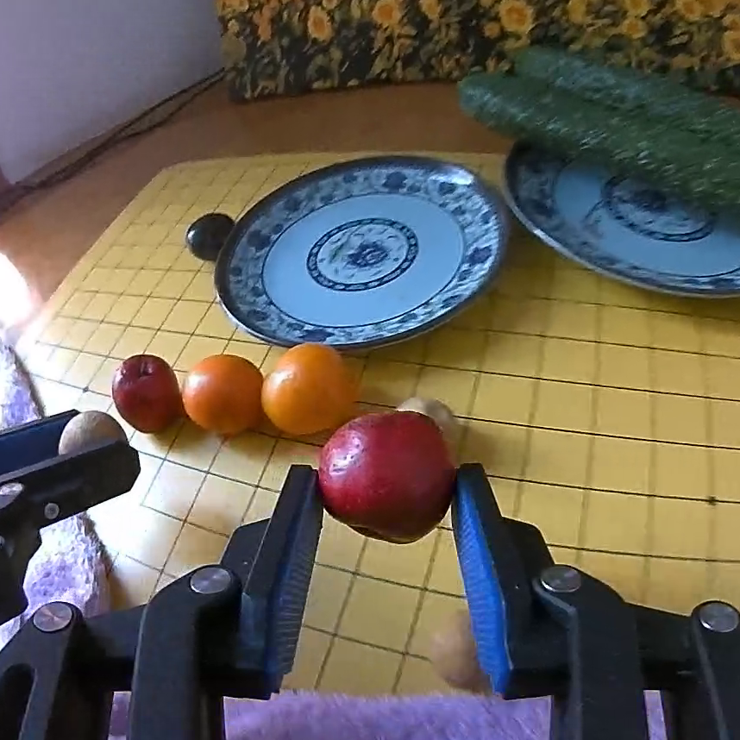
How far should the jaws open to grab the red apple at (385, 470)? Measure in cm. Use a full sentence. To fit around the red apple at (385, 470), the fingers should spread 2.9 centimeters.
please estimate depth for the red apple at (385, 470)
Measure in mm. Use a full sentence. The red apple at (385, 470) sits 106 millimeters from the camera.
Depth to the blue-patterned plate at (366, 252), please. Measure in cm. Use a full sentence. In camera coordinates, the blue-patterned plate at (366, 252) has a depth of 26.4 centimeters.
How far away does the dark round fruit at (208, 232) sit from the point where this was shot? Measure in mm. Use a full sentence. Looking through the camera, the dark round fruit at (208, 232) is about 272 millimeters away.
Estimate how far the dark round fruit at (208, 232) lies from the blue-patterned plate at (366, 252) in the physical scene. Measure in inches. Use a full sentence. Measured point to point, the blue-patterned plate at (366, 252) and the dark round fruit at (208, 232) are 3.5 inches apart.
